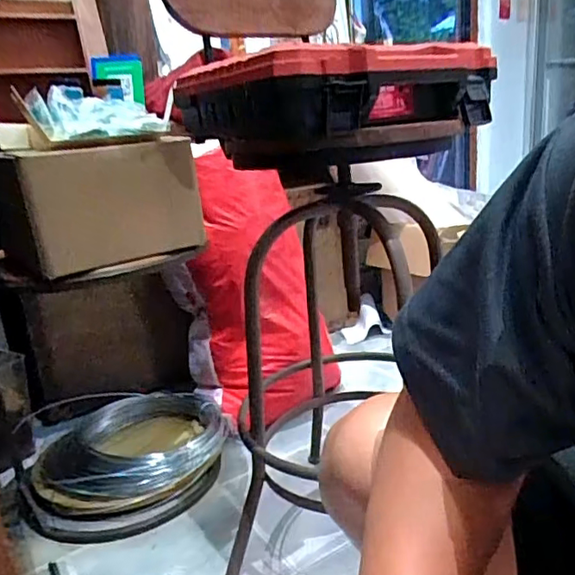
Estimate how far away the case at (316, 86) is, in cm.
75.9
